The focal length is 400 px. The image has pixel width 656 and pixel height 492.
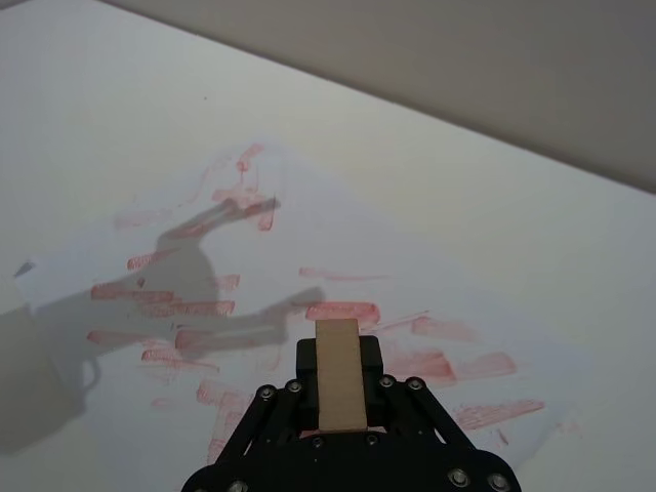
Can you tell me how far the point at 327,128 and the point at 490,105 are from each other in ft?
0.446

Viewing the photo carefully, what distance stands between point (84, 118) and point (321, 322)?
1.118ft

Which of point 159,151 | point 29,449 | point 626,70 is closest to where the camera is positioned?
point 29,449

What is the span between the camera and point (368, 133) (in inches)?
12.91

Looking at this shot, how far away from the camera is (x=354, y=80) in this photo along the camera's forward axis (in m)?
0.385

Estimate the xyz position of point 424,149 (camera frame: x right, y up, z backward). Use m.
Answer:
(0.074, 0.076, -0.314)

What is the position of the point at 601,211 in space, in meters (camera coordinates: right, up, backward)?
(0.178, 0.023, -0.262)

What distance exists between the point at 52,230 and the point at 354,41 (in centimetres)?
29.3

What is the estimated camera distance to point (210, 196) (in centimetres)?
29.6

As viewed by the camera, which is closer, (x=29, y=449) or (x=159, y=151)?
(x=29, y=449)

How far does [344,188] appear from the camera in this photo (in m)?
0.292

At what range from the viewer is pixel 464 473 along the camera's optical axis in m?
0.099

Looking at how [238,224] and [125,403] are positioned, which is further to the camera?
[238,224]

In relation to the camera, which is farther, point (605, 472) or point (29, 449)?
point (29, 449)

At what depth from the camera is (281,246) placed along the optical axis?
0.866 feet

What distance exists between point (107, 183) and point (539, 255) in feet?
1.034

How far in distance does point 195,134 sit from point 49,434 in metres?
0.237

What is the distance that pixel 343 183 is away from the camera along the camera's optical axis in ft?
0.967

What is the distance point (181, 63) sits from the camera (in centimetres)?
41.6

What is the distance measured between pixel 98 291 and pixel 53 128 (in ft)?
0.664

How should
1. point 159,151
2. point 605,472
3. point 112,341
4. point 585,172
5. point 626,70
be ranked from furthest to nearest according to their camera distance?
point 159,151, point 585,172, point 626,70, point 112,341, point 605,472

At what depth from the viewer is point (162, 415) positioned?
0.203 metres

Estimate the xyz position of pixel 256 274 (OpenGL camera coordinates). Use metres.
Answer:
(-0.046, -0.018, -0.253)
